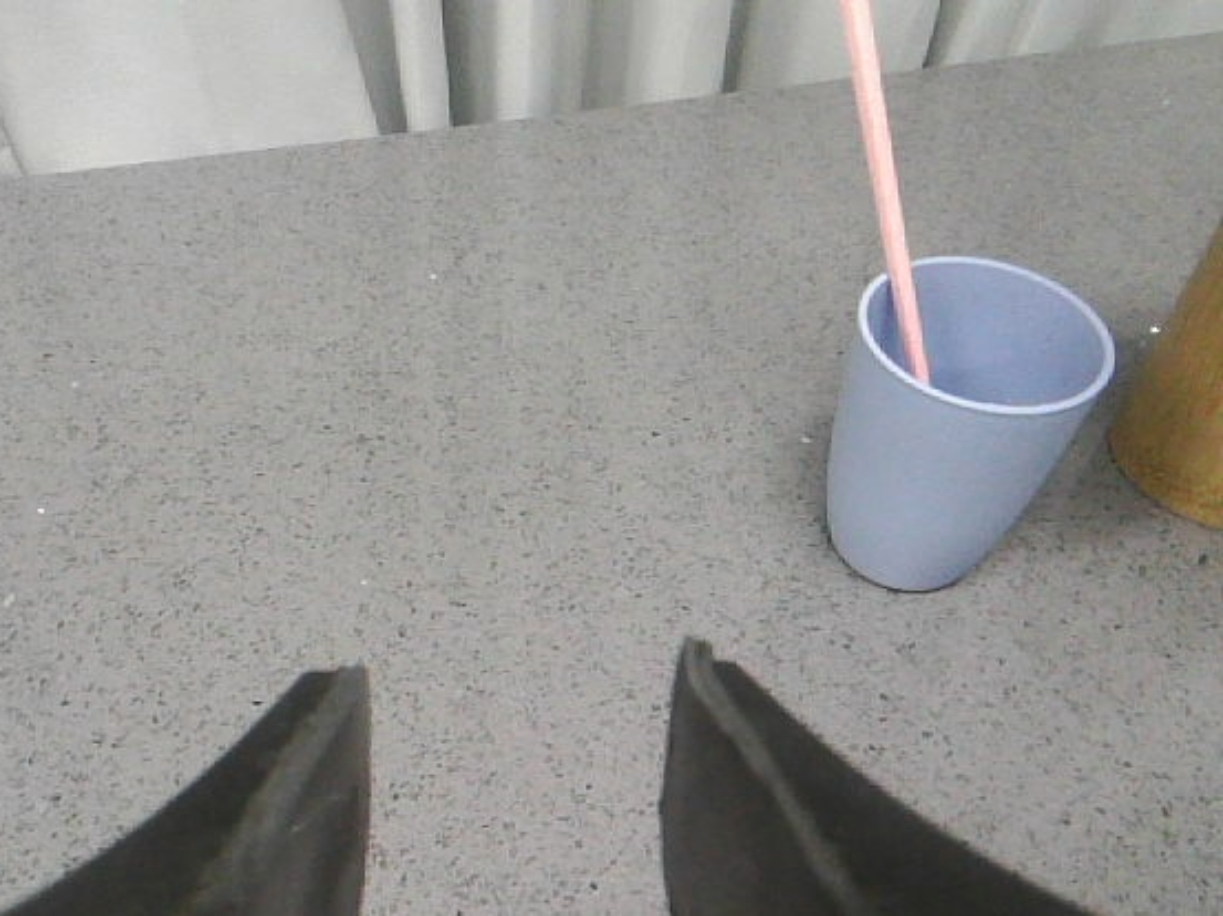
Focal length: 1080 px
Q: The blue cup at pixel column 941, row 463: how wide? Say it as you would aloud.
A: Seventy-two millimetres
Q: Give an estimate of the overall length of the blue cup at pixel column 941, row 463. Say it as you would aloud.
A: One hundred seventeen millimetres
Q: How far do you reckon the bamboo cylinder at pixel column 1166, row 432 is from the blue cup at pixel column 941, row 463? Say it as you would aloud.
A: One hundred forty-four millimetres
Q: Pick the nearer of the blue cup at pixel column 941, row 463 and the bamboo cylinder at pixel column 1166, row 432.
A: The blue cup
